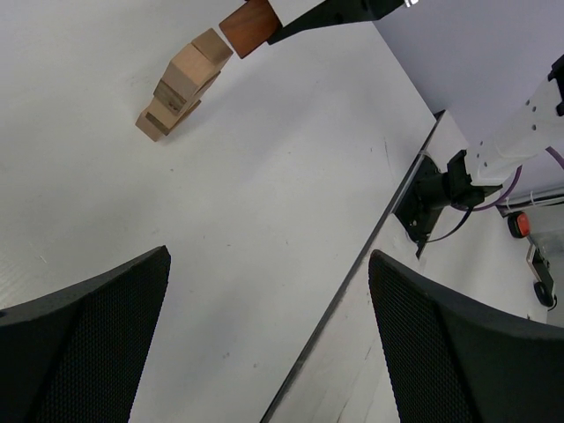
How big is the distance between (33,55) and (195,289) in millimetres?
293

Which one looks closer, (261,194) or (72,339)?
(72,339)

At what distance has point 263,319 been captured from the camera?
431mm

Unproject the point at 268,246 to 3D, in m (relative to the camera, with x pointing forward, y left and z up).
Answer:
(0.460, 0.016, -0.043)

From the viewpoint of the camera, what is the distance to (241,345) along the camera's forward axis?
1.333 feet

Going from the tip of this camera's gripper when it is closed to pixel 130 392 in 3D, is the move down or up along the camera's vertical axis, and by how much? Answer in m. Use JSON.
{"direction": "down", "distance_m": 0.041}

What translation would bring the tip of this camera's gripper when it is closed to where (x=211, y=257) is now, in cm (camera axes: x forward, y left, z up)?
(26.0, 7.6, -3.5)

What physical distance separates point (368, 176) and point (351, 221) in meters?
0.105

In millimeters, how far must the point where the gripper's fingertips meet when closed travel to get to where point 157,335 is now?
263

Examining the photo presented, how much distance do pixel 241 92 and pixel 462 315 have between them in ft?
1.536

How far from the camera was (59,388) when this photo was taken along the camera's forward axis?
0.077 m

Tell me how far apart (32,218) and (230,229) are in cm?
20.5

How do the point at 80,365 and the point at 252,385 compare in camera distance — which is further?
the point at 252,385

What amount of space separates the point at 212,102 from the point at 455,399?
0.448m

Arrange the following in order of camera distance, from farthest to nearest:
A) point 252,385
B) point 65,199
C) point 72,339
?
1. point 252,385
2. point 65,199
3. point 72,339

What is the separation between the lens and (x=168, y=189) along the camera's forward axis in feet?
1.305

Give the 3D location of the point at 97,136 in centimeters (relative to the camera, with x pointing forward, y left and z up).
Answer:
(36.5, 19.6, 8.3)

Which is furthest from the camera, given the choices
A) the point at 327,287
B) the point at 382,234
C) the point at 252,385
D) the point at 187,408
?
the point at 382,234

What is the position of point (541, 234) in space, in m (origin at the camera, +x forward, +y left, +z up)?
(1.039, -0.795, -0.064)

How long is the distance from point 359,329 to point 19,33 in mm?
546

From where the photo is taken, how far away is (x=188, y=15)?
0.468m

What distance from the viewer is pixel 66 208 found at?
333mm

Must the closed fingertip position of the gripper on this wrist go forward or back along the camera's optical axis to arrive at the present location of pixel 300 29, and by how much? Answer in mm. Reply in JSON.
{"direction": "forward", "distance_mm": 98}

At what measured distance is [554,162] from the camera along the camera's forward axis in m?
0.806

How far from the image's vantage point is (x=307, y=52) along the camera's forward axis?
23.41 inches

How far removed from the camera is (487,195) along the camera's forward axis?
58.0 centimetres

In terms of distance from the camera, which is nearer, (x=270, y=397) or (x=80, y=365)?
(x=80, y=365)
